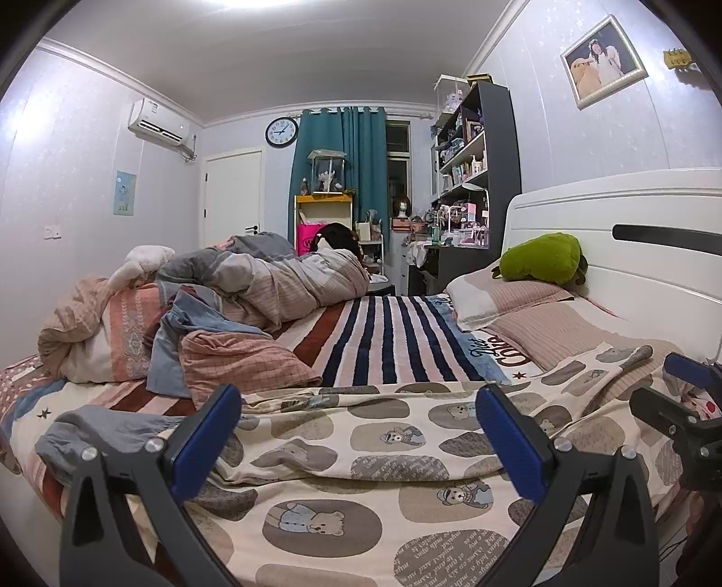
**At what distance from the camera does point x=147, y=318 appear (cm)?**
53.5

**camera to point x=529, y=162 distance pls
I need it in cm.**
132.6

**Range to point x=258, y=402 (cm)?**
43.8

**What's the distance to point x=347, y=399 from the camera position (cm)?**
48.6

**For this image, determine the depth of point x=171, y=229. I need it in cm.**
256.9

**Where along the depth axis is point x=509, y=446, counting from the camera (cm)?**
7.7

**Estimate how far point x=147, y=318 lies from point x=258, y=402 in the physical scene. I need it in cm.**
38.2

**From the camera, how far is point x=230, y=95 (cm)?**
224.1

